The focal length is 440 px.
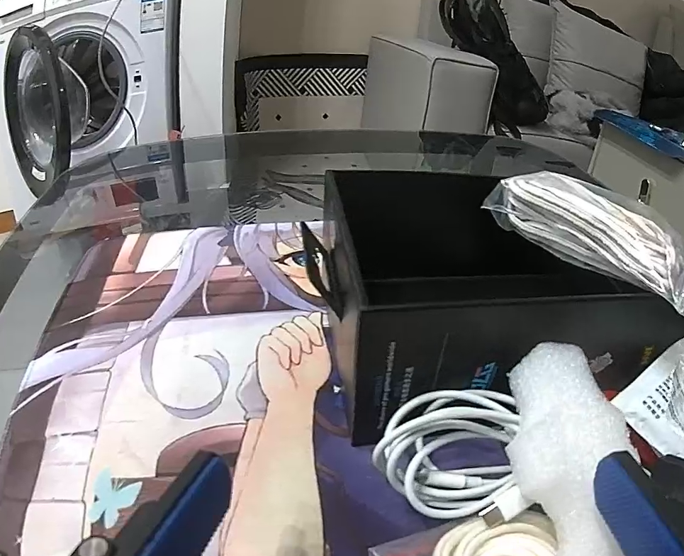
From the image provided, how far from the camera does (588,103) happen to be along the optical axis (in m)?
1.093

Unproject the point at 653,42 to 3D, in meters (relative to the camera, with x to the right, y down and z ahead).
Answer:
(1.498, -1.285, 1.564)

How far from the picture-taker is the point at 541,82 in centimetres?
137.6

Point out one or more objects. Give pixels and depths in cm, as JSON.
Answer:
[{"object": "white washing machine", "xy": [98, 63], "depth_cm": 96.5}, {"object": "grey sofa", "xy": [587, 55], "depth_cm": 122.7}, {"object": "black backpack", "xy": [516, 81], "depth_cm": 100.4}, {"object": "printed anime mat", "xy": [147, 395], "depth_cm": 19.1}]

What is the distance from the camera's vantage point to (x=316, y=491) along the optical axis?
6.11 inches

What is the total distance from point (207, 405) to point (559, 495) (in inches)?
6.00

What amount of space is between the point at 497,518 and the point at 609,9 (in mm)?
2253

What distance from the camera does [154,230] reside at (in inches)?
12.69

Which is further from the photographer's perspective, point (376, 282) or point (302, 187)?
point (302, 187)

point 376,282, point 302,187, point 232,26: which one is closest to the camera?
point 376,282

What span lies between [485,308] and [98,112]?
1279mm

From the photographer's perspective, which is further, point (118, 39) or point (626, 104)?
point (626, 104)

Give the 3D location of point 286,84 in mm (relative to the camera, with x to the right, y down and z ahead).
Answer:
(-245, -774, 1620)

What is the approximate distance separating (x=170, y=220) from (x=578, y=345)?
1.007 ft

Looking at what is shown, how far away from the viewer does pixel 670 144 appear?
679 millimetres

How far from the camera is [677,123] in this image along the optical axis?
48.87 inches

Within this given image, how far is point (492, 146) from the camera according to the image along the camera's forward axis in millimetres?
586

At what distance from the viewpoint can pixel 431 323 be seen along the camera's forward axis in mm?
136
